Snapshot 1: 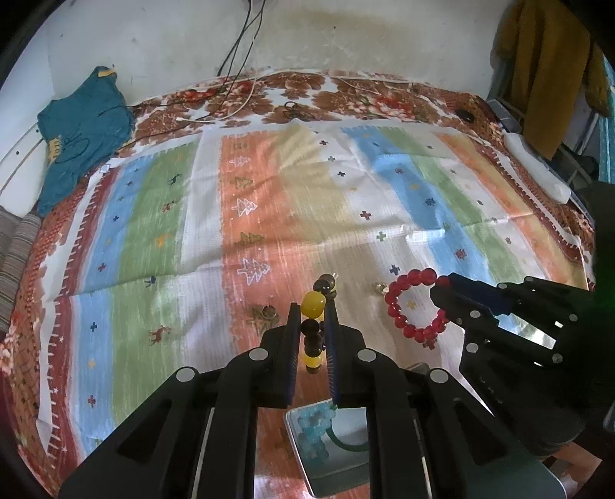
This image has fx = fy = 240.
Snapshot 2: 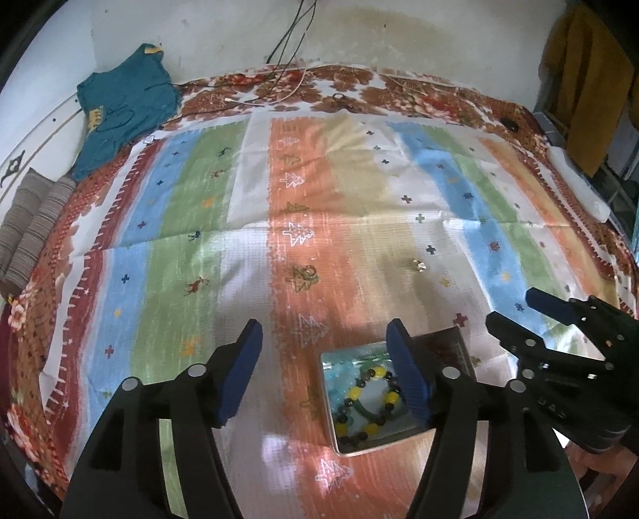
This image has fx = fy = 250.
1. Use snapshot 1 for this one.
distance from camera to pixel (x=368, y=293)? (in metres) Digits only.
0.297
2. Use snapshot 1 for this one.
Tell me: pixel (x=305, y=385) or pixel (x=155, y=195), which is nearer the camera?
pixel (x=305, y=385)
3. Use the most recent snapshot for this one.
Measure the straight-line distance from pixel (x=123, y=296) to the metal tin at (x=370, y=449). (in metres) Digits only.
0.349
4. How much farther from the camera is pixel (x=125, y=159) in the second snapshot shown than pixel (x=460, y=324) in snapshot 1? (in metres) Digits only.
0.325
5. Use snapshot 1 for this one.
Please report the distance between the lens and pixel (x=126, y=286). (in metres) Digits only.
0.258
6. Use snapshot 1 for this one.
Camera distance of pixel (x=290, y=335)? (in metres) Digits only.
0.090
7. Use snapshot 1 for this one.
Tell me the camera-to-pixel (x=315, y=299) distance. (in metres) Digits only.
0.115
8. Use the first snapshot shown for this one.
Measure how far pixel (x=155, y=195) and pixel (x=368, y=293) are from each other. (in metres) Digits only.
0.416
